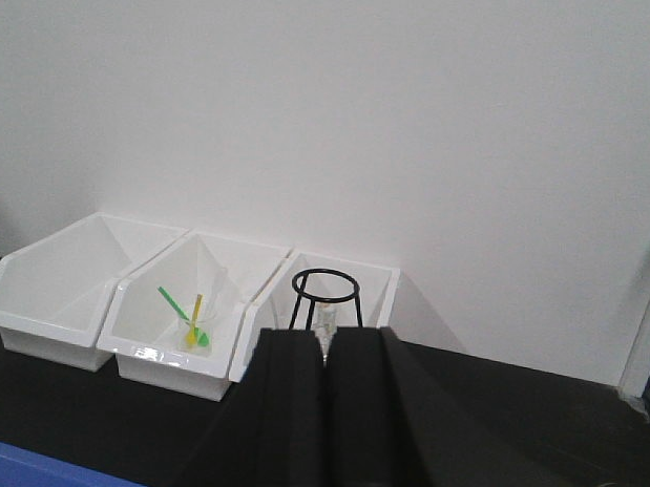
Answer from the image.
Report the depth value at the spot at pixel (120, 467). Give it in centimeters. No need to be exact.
Roughly 51 cm.

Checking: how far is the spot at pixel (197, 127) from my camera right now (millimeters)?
Maybe 727 mm.

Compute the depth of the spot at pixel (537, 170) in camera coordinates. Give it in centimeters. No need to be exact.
Maybe 65 cm.

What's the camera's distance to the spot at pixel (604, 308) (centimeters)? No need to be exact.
Depth: 69 cm.

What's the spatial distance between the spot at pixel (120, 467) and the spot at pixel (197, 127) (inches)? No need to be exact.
Looks like 17 in.

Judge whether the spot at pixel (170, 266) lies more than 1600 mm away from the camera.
No

